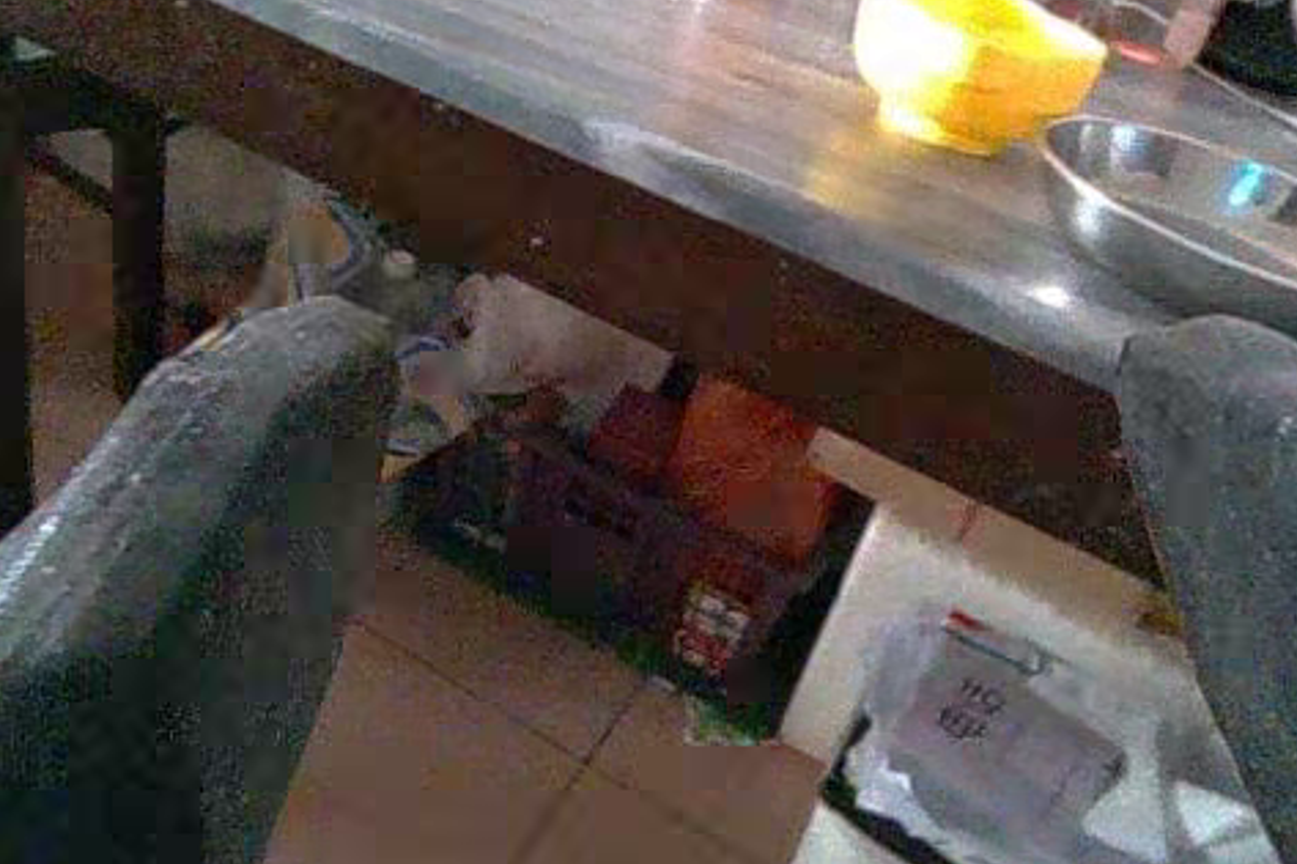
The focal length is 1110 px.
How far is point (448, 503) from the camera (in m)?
1.15
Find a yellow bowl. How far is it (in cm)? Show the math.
Pixel: (972, 67)
Opposite edges: (854, 36), (1088, 94)
Apparent size = √((1088 - 854)² + (94 - 36)²) = 241 px
Physical size ≈ 10.0 cm
Distance = focal length · physical size / apparent size = 1110 · 10.0 / 241 = 46.1 cm
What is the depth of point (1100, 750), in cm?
80.4
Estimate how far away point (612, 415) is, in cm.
105.8
